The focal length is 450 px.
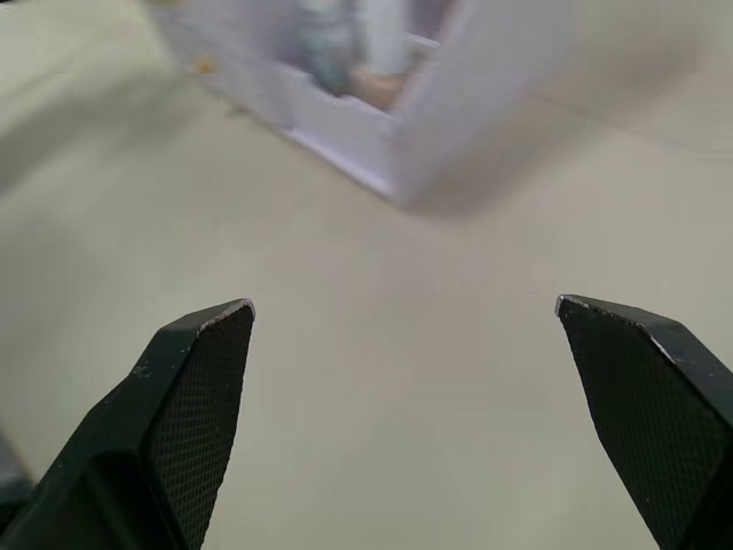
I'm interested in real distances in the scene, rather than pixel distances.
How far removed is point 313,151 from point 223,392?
274 millimetres

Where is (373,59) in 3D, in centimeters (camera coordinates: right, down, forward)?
(0.4, -11.5, 24.5)

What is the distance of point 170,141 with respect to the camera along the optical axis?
14.20 inches

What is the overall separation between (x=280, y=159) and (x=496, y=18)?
0.171 meters

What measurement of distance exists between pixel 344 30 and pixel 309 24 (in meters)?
0.023

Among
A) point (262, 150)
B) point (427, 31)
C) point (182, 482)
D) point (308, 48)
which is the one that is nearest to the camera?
point (182, 482)

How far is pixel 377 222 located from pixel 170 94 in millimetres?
240

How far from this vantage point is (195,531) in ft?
0.220

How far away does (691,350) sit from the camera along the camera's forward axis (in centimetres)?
6.8

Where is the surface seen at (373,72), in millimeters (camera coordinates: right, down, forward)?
(4, -110, 251)

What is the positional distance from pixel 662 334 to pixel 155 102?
16.69 inches

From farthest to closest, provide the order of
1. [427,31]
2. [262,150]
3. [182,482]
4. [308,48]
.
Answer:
1. [262,150]
2. [308,48]
3. [427,31]
4. [182,482]

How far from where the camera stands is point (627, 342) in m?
0.077

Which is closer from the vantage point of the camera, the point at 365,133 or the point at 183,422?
the point at 183,422

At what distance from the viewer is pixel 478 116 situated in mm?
304

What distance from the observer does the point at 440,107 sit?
265 mm

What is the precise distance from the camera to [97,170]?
35.4 cm

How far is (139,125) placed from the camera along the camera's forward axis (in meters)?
0.377

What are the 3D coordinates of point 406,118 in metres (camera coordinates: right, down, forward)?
(0.021, -0.083, 0.249)

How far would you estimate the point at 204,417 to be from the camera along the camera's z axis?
0.236 feet

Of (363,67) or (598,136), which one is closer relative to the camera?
(363,67)

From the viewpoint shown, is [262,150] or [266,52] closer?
[266,52]

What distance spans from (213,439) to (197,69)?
367 millimetres
